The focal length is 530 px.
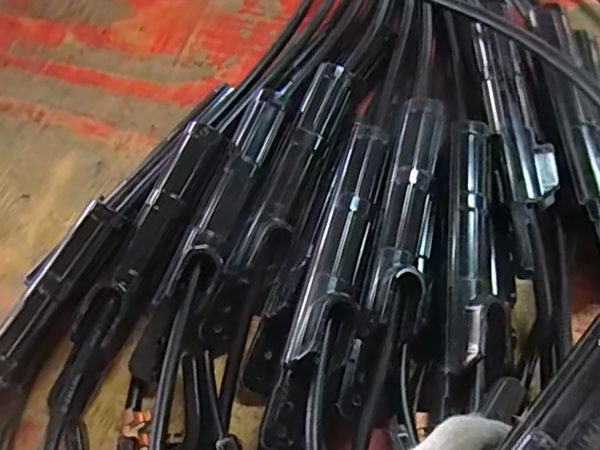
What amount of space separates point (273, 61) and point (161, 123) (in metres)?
0.103

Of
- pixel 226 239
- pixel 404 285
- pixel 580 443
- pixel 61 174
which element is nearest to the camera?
pixel 580 443

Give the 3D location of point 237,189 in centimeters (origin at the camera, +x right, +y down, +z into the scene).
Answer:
(-3.9, -2.2, 33.6)

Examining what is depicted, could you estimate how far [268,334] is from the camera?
0.318m

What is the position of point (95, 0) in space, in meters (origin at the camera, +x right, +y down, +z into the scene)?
(-0.186, -0.204, 0.486)

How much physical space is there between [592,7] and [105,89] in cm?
40.9

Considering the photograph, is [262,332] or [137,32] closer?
[262,332]

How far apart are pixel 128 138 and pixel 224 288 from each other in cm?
16.7

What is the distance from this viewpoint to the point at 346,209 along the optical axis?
12.40 inches

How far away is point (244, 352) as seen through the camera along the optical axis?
32.7 cm

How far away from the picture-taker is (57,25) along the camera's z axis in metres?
0.477

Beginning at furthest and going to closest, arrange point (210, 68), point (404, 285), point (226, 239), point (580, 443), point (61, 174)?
point (210, 68)
point (61, 174)
point (226, 239)
point (404, 285)
point (580, 443)

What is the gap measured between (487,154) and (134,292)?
0.231 m

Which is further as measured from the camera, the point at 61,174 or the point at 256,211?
the point at 61,174

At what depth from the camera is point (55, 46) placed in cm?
46.9

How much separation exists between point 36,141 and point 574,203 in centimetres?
38.9

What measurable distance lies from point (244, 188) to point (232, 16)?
204mm

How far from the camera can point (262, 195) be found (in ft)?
1.103

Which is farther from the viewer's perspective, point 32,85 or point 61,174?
point 32,85

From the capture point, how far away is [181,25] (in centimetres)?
46.3

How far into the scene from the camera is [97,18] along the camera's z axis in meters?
0.476

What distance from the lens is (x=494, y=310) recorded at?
0.949 feet

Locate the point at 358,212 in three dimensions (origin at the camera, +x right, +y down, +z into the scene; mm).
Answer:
(35, -8, 316)
